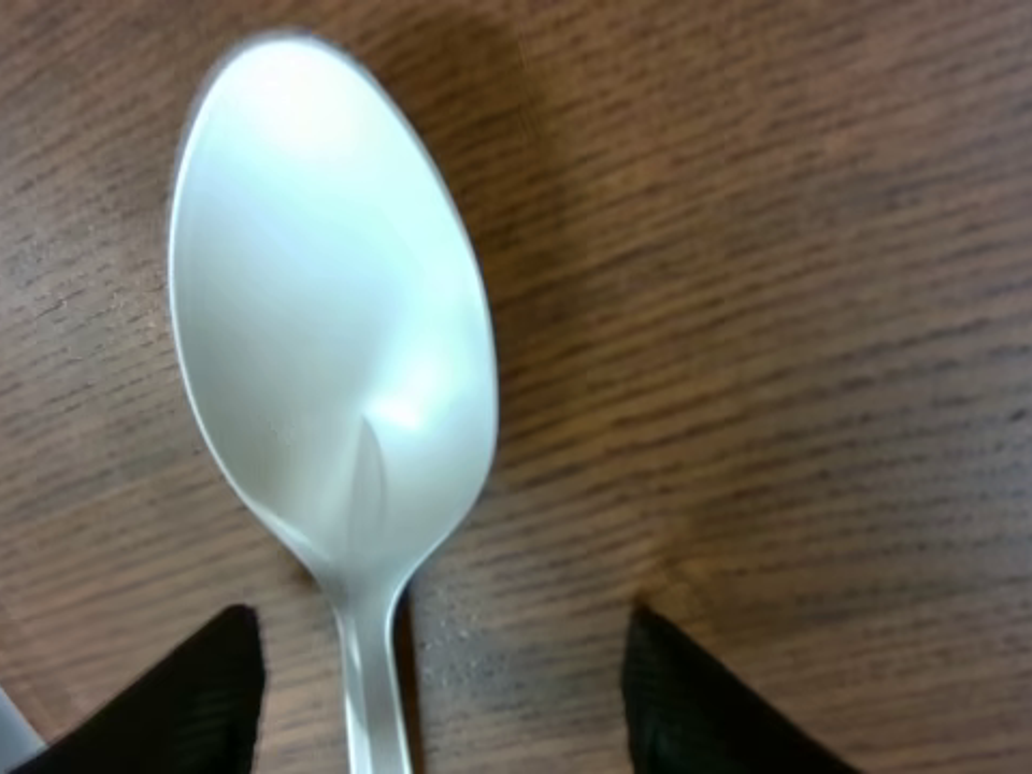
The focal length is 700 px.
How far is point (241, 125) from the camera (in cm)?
7.0
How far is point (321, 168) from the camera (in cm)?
7.2
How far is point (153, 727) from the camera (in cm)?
6.2
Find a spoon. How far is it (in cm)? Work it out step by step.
Position in the image: (332, 325)
Edges: (205, 434), (496, 366)
Span in the image = sqrt((496 - 205)^2 + (434 - 366)^2) = 299 px
True span: about 3.7 cm
Distance = focal length * true span / span in the image = 700 * 3.7 / 299 = 8.7 cm
